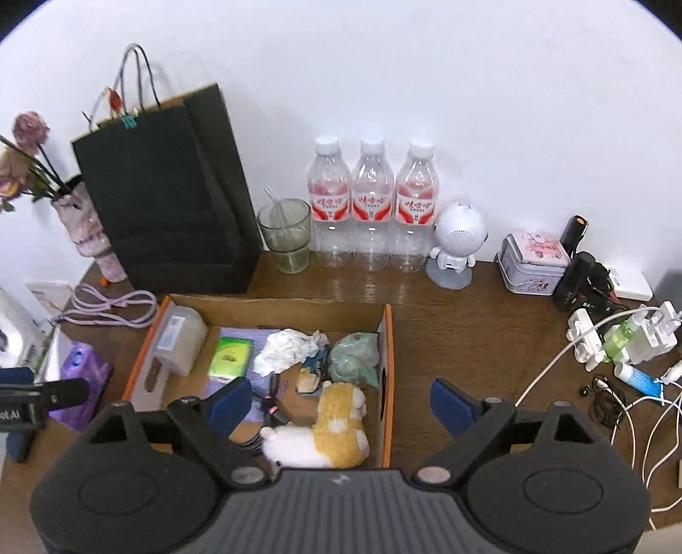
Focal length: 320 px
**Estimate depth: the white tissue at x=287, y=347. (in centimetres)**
40.6

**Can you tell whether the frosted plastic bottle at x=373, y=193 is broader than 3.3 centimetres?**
Yes.

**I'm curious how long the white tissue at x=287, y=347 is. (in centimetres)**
9.9

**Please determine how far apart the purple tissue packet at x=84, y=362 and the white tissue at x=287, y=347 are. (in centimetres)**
33.2

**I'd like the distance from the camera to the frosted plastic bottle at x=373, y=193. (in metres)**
0.425

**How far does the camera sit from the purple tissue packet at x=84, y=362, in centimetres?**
36.2

